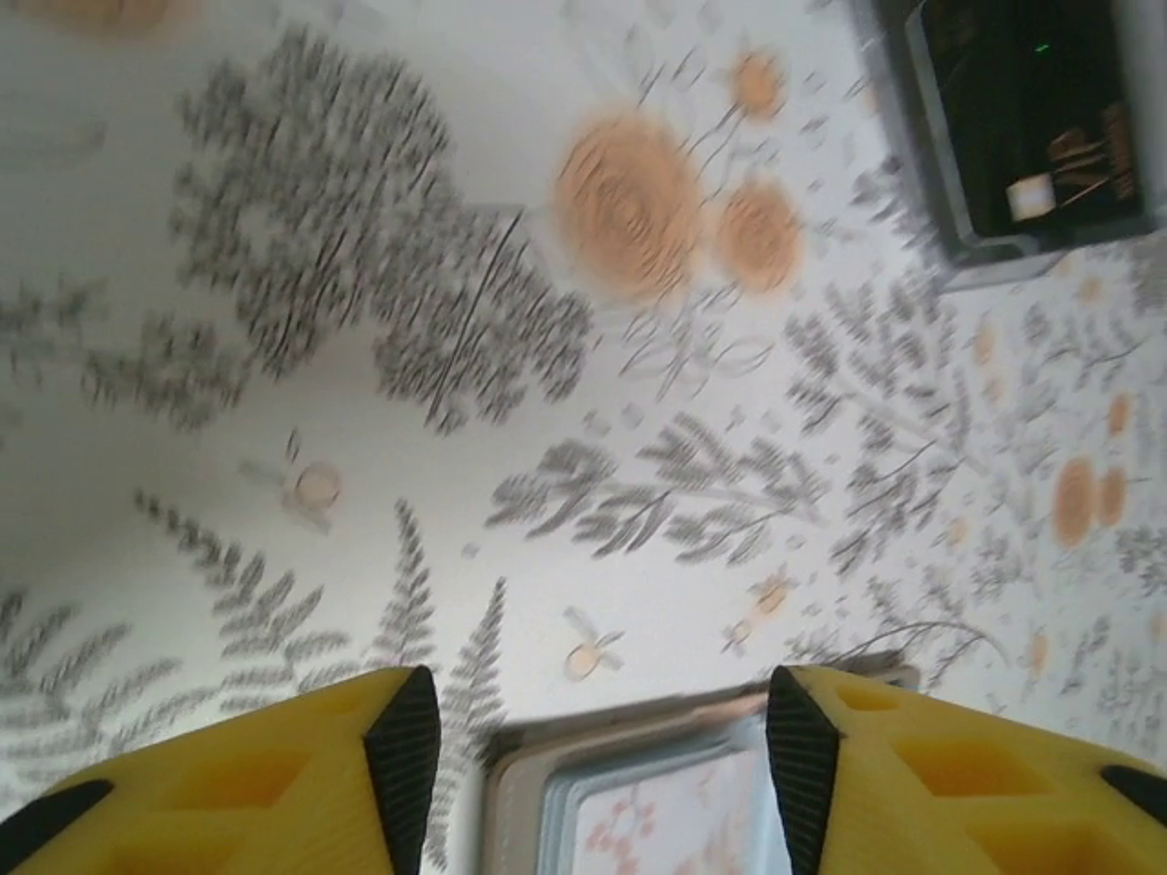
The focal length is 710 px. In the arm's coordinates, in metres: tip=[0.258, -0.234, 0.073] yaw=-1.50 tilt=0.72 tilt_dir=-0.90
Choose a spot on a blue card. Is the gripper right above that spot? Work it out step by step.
Blue card: at (639, 813)
Spot straight below the gripper: (427, 596)
Error right in the image ≈ 0.047 m
Error up in the image ≈ -0.058 m
Image right, in the arm's axes = (cos(yaw), sin(yaw)) = (cos(-1.50), sin(-1.50)) = (0.071, -0.997)
Image up, in the arm's axes = (-sin(yaw), cos(yaw)) = (0.997, 0.071)
Move = error right × image right + error up × image up = 0.047 × (0.071, -0.997) + (-0.058) × (0.997, 0.071) = (-0.054, -0.051) m
Goal = tip + move = (0.258, -0.234) + (-0.054, -0.051) = (0.204, -0.285) m
Distance to move = √((-0.054)² + (-0.051)²) = 0.074 m
Lined up (within 0.02 m)? 0.074 ≥ 0.02, so no
